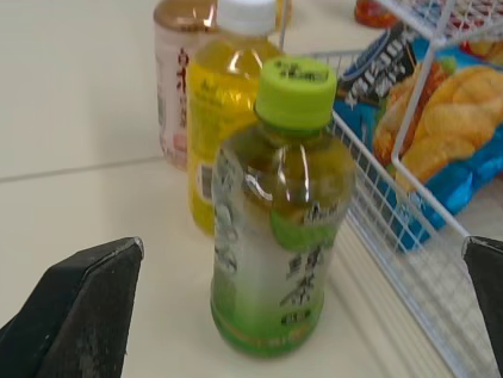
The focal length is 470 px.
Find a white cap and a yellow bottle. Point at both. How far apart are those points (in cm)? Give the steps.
White cap: pixel (244, 2), depth ≈ 22.1 cm
Yellow bottle: pixel (223, 72), depth ≈ 23.4 cm
Offset in the image plane ≈ 3.1 cm
Depth offset = 23.4 - 22.1 = 1.3 cm
Straight-line distance = sqrt(offset in the image plane^2 + depth offset^2) = sqrt(3.1^2 + 1.3^2) = 3.4 cm
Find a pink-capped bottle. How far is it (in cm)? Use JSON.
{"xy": [184, 16], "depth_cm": 28.6}
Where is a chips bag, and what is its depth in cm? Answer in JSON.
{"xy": [480, 113], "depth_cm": 27.6}
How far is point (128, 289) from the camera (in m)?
0.093
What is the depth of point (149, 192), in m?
0.340
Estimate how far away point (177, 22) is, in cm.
28.6
